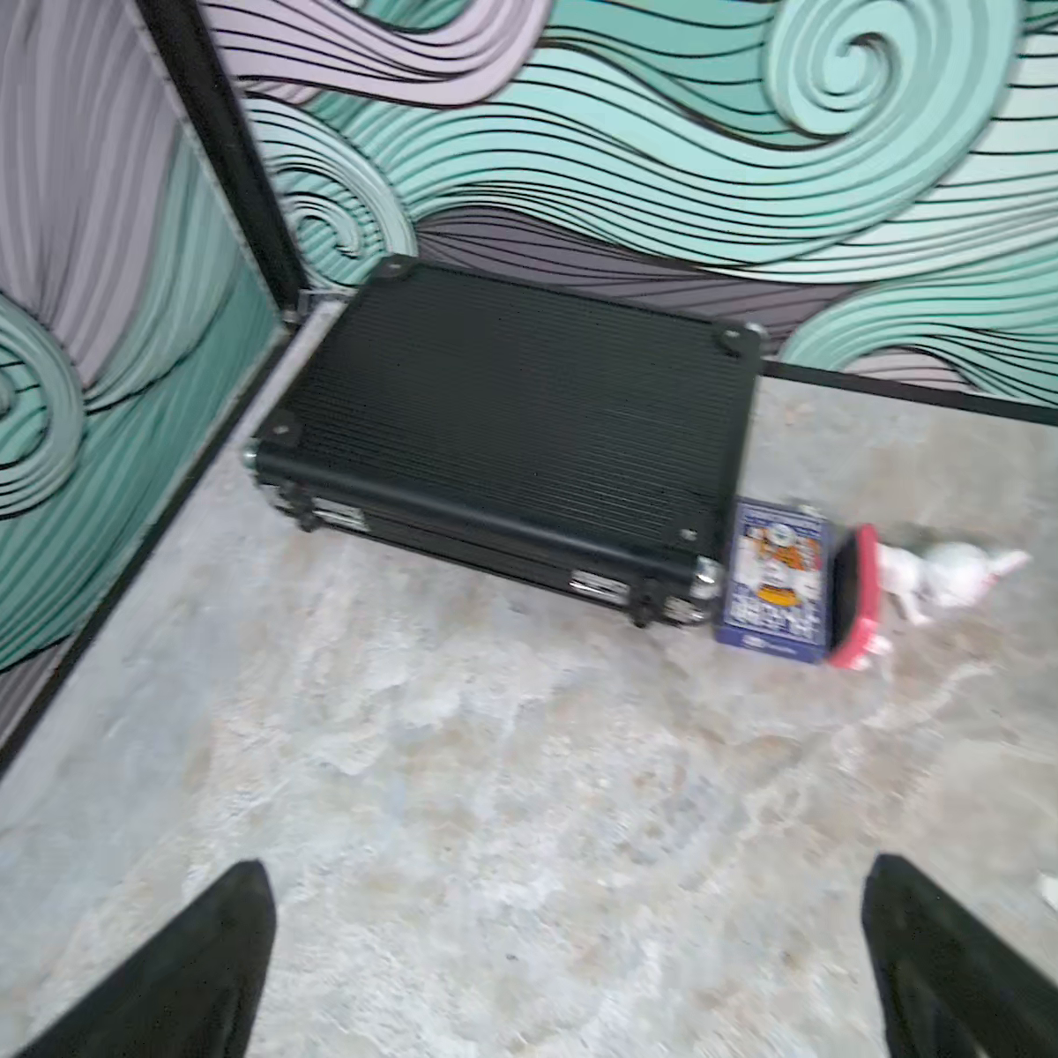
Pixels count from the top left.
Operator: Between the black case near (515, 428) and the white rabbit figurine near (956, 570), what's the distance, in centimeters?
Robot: approximately 27.0 centimeters
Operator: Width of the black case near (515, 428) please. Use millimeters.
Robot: approximately 202 millimeters
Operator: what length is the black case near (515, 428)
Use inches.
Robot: approximately 11.4 inches
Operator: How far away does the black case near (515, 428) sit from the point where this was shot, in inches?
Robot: approximately 14.5 inches
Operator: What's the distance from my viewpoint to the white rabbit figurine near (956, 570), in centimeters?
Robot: approximately 34.0 centimeters
